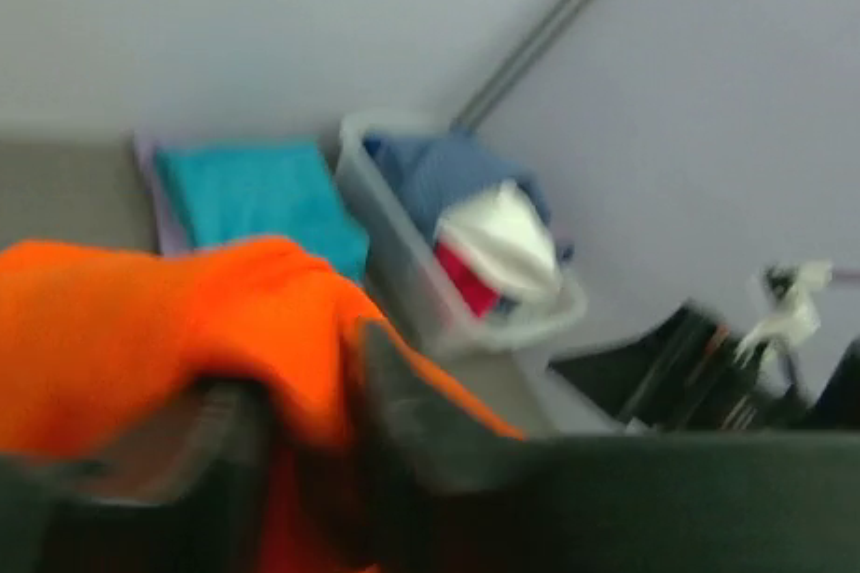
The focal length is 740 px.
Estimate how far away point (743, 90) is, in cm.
82.2
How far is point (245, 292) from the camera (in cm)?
11.7
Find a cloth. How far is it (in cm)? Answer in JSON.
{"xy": [230, 191], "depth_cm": 79.2}
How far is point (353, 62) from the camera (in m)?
0.903
